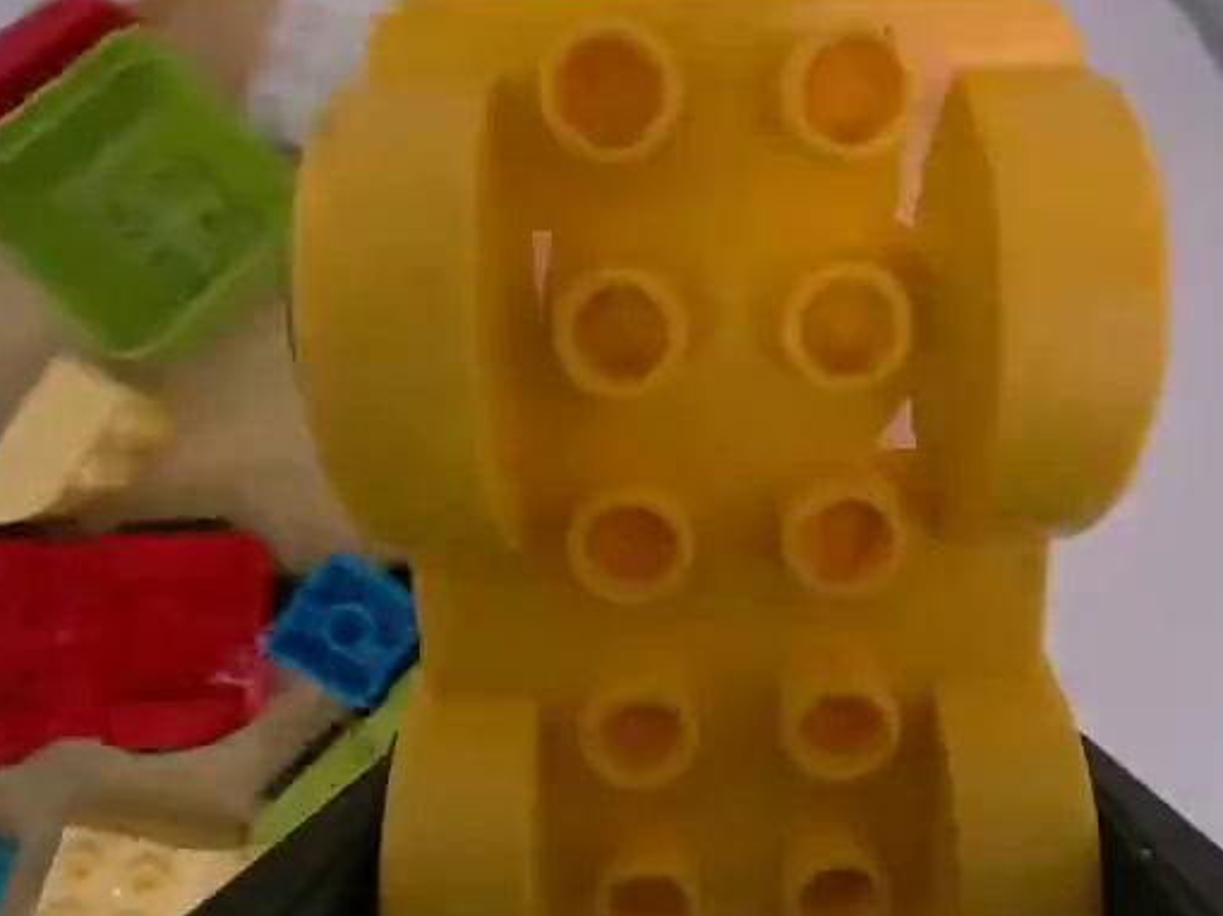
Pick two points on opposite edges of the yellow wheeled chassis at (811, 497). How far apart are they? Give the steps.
Actual size: about 5.6 cm
Endpoints: (344, 497), (1118, 497)
Size in pixels = 1118 - 344 = 774 px
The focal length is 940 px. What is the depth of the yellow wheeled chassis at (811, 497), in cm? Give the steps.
Distance = focal length * actual size / size in pixels = 940 * 5.6 / 774 = 6.8 cm
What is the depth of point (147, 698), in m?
0.239
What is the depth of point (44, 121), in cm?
23.3
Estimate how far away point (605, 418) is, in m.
0.073
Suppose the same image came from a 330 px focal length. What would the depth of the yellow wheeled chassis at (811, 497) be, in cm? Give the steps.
Distance = focal length * actual size / size in pixels = 330 * 5.6 / 774 = 2.4 cm
